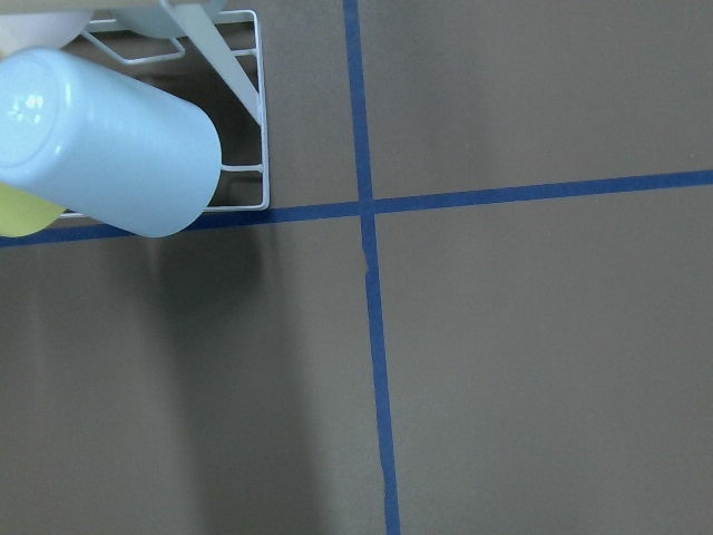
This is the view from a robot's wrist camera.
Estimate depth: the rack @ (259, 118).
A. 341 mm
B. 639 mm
A
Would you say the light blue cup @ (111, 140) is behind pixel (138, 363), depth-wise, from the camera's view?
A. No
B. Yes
A
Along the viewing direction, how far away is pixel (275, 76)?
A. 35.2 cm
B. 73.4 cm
A
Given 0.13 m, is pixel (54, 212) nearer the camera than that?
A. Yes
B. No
B
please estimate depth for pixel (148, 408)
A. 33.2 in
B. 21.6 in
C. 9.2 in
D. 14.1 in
D
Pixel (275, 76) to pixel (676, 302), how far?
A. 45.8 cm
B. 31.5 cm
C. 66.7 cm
B
